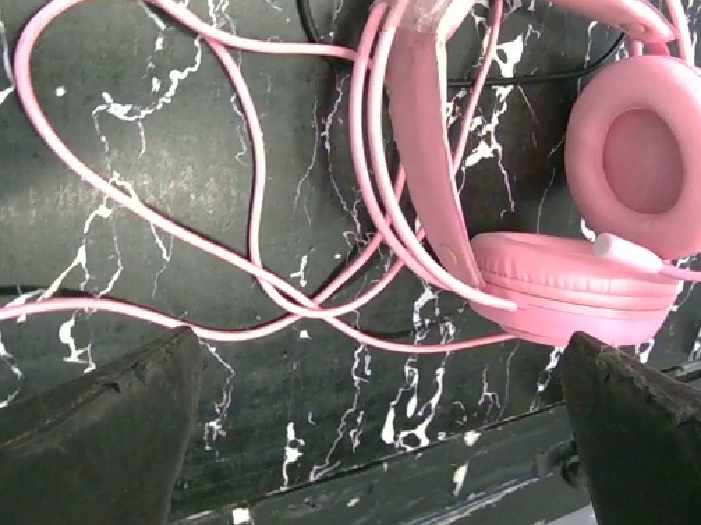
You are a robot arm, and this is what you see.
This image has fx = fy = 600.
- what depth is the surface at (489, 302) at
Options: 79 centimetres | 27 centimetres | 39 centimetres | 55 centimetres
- 27 centimetres
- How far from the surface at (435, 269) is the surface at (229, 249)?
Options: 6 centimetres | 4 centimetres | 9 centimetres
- 9 centimetres
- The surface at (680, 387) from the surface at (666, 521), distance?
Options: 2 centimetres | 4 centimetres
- 2 centimetres
